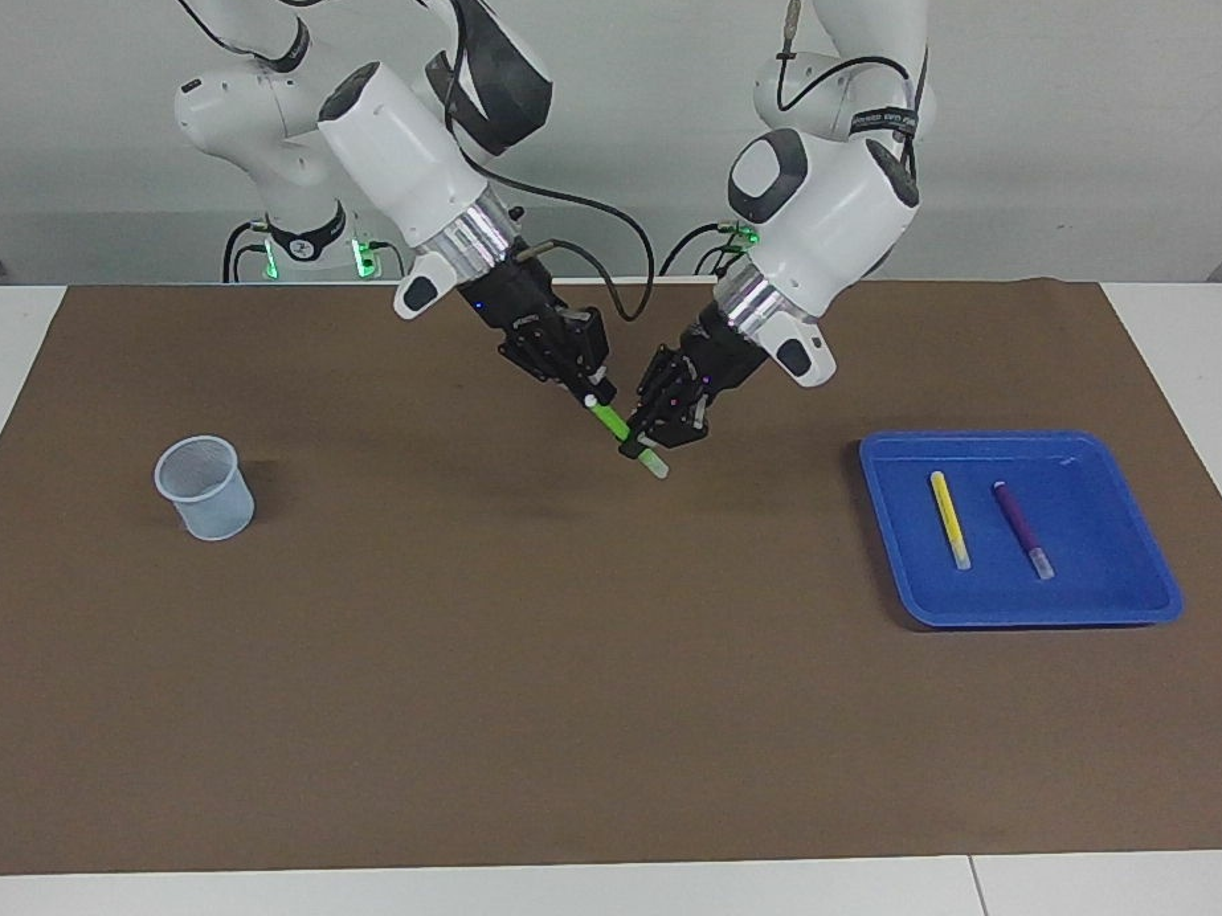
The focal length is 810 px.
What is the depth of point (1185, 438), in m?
1.096
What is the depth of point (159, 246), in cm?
194.8
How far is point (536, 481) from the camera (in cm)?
103.7
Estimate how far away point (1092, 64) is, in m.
1.676
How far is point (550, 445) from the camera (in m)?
1.068
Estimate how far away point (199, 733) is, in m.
0.846
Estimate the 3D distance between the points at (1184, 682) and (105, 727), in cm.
116.7
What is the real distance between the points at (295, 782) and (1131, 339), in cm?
127.1
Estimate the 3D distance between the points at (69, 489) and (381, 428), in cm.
39.0
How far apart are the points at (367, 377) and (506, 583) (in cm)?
37.3
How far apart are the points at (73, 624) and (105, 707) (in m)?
0.115
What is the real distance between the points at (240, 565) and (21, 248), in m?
1.461
